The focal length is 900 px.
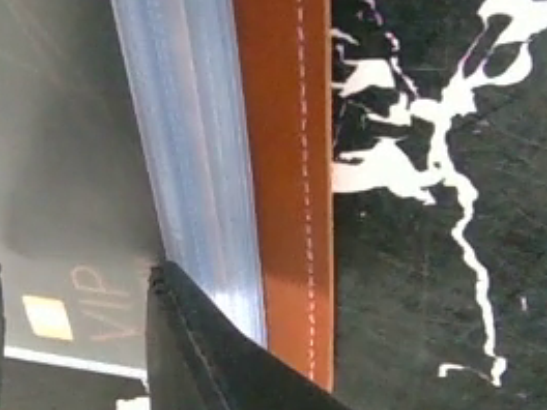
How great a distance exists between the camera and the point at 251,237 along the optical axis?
0.15 m

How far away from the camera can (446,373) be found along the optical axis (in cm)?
16.8

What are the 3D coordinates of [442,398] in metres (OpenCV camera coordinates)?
(0.029, 0.035, 0.173)

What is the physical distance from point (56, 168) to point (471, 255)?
2.62 inches

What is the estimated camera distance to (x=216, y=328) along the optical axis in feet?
0.37

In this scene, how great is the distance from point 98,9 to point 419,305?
0.247 ft

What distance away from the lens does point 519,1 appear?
0.12 meters

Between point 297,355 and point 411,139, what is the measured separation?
47 mm

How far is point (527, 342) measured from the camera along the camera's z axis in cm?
15.9

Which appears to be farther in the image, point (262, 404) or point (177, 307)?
point (177, 307)

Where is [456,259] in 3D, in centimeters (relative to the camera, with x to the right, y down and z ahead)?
(2.8, 0.8, 15.1)

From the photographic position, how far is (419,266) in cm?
15.4

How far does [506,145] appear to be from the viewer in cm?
13.6

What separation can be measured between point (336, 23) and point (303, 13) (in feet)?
0.03

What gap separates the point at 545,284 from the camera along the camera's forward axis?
0.15 metres

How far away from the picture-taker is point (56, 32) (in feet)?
0.40

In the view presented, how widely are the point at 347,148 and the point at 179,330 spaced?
4.5cm

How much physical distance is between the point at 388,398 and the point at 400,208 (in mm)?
46

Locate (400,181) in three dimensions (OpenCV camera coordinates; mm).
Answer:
(18, -4, 144)
